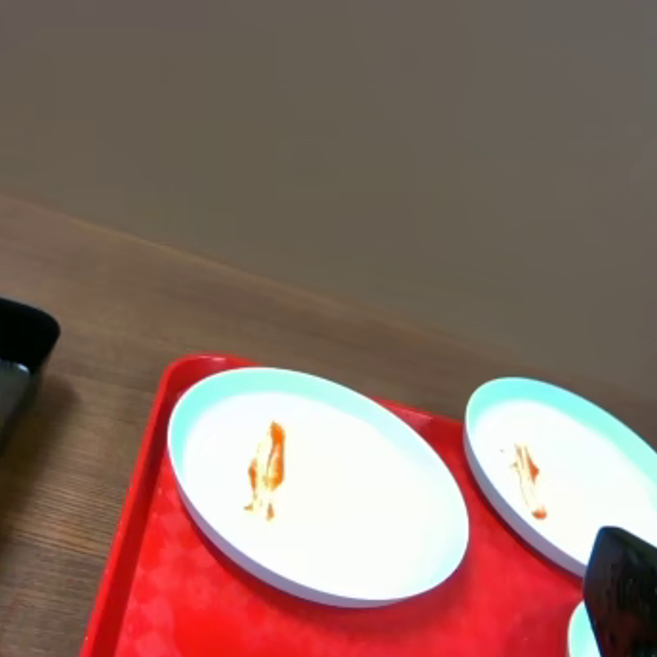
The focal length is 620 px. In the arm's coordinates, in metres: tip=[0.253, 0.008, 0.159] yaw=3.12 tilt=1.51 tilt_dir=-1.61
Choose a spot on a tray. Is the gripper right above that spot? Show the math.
Tray: pixel (191, 625)
Going straight down, the gripper lands: below the picture
Error right in the picture ≈ 0.019 m
Error up in the picture ≈ 0.108 m
Picture right, in the arm's axes = (cos(yaw), sin(yaw)) = (cos(3.12), sin(3.12)) = (-1.000, 0.022)
Picture up, in the arm's axes = (-sin(yaw), cos(yaw)) = (-0.022, -1.000)
Move = error right × picture right + error up × picture up = 0.019 × (-1.000, 0.022) + 0.108 × (-0.022, -1.000) = (-0.021, -0.108) m
New position = tip + move = (0.253, 0.008) + (-0.021, -0.108) = (0.232, -0.100) m
Length of the move = √((-0.021)² + (-0.108)²) = 0.110 m
Lined up (within 0.02 m)? 0.110 ≥ 0.02, so no
